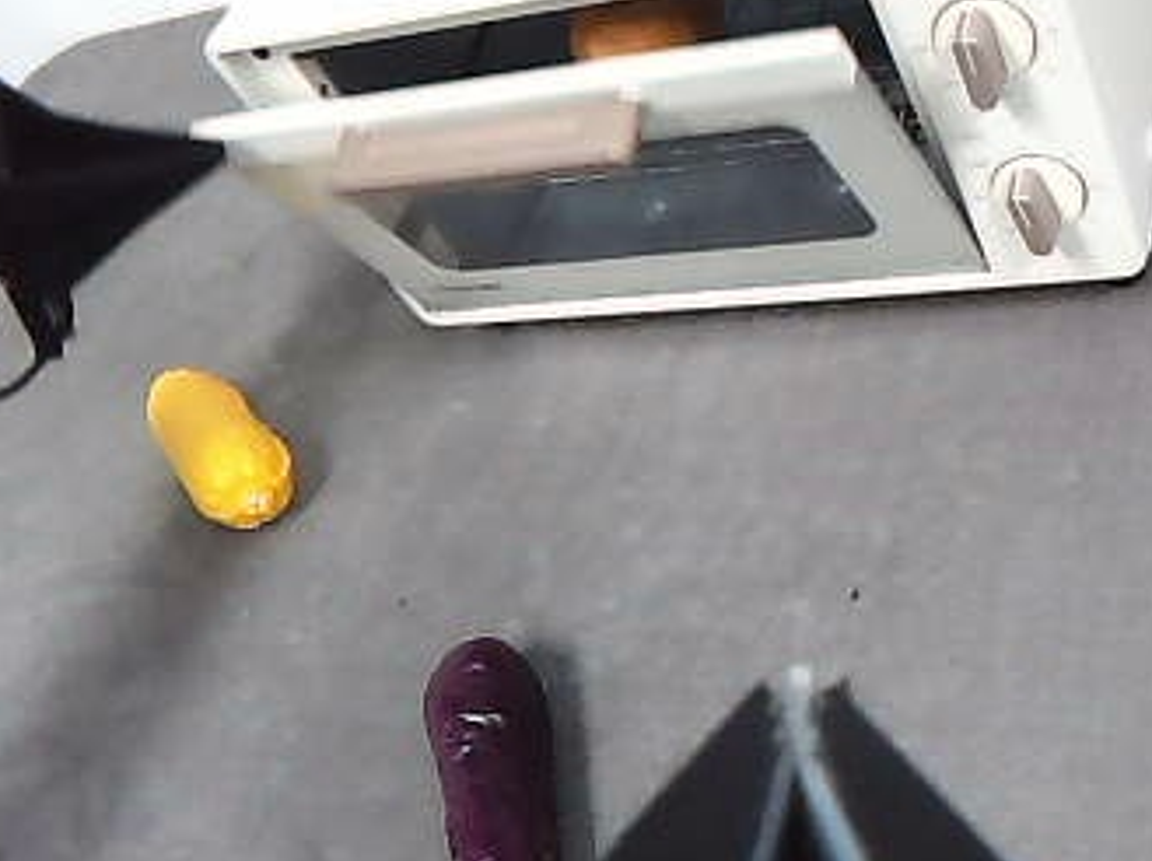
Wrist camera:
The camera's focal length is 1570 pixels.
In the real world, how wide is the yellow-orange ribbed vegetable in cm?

4.5 cm.

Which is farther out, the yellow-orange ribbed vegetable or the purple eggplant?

The yellow-orange ribbed vegetable.

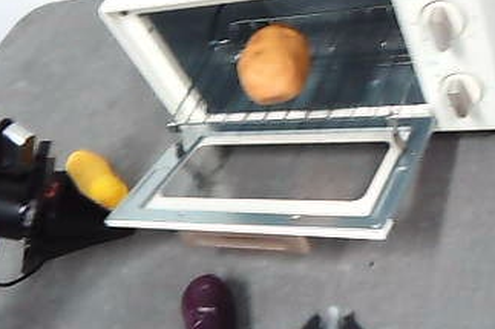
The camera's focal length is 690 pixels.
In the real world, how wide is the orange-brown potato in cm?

6.4 cm.

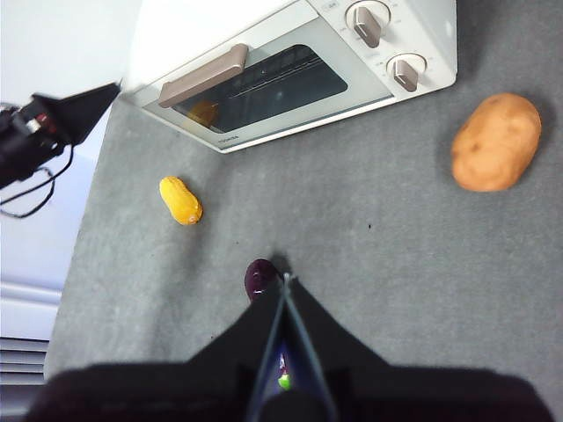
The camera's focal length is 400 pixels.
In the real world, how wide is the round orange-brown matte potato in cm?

6.3 cm.

